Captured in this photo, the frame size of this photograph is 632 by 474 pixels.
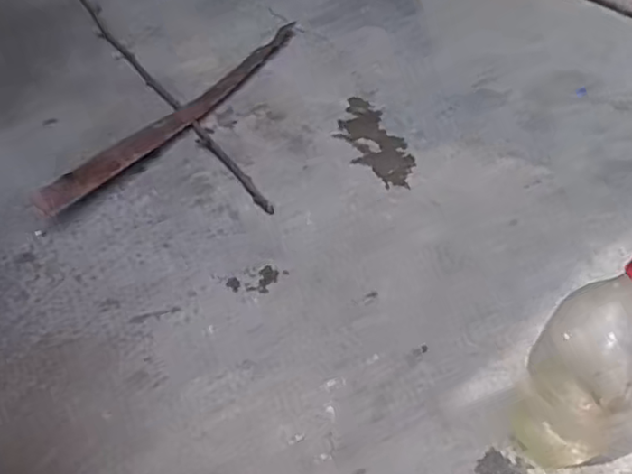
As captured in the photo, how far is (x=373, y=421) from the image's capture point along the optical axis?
0.763m

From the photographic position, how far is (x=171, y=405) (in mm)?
777

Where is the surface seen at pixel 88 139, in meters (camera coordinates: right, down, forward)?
(-0.395, -0.169, 1.144)

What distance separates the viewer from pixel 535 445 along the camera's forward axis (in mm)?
721

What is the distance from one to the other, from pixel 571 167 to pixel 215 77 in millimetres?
688

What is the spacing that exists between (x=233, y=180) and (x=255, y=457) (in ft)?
1.579

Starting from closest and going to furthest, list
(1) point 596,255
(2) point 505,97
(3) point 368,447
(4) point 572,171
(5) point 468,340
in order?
(3) point 368,447
(5) point 468,340
(1) point 596,255
(4) point 572,171
(2) point 505,97

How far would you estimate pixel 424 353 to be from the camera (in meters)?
0.834

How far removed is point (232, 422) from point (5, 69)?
954 mm

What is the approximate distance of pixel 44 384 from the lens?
31.37 inches

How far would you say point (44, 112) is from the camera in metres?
1.204

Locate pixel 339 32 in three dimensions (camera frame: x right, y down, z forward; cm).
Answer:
(5.3, -44.0, 141.2)

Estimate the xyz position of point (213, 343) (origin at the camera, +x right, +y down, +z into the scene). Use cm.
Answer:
(-13.2, 13.8, 84.2)

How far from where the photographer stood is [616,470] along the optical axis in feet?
2.369

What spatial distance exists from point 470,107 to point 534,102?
0.152m

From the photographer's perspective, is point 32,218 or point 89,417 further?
point 32,218

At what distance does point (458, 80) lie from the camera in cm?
129.6

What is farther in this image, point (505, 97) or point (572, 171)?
point (505, 97)

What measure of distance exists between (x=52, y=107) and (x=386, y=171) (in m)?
0.631

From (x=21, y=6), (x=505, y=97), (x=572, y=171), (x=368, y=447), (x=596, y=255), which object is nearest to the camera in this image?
(x=368, y=447)

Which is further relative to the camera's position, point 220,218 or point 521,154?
point 521,154

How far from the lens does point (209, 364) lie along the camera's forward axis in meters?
0.818

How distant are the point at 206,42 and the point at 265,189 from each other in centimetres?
50.3
